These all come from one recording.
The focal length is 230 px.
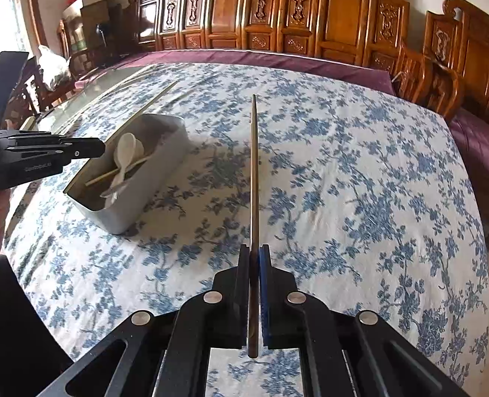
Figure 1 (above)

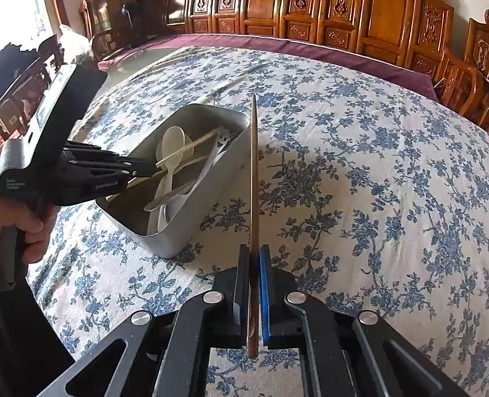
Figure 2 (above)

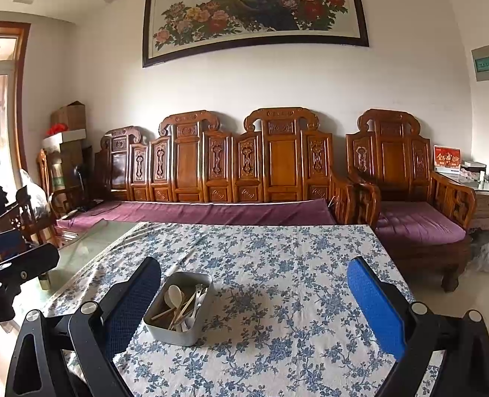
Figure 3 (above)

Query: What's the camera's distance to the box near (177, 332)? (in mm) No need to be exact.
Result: 393
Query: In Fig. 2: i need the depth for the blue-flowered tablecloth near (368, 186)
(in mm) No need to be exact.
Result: 277
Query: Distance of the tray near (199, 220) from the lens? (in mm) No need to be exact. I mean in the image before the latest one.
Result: 255
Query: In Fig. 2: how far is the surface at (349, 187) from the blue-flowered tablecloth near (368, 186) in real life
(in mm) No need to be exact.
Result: 27
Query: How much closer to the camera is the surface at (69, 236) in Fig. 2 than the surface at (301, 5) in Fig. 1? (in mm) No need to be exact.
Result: 620
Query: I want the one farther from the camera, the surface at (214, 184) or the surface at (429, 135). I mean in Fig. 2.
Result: surface at (429, 135)
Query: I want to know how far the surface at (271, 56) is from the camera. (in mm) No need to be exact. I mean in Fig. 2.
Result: 567
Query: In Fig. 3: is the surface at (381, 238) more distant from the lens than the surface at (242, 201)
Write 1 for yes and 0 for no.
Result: 0
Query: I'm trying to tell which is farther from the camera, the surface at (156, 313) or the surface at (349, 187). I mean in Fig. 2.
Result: surface at (349, 187)
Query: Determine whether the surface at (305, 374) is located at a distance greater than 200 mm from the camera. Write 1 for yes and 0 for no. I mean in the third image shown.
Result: 1
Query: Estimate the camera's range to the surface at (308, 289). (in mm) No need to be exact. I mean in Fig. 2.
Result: 210
